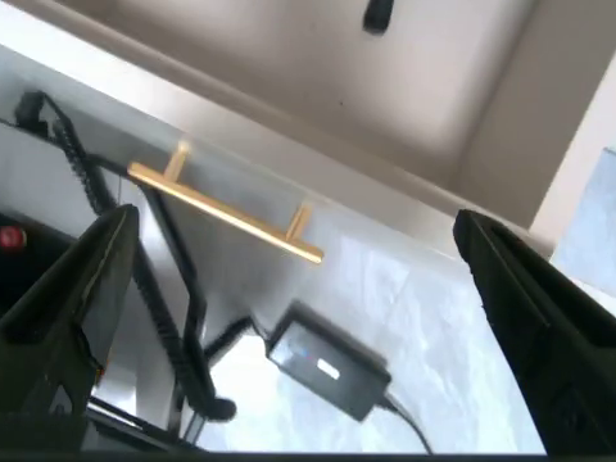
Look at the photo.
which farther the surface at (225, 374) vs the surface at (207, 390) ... surface at (225, 374)
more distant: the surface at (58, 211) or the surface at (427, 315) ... surface at (427, 315)
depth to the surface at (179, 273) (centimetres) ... 53.2
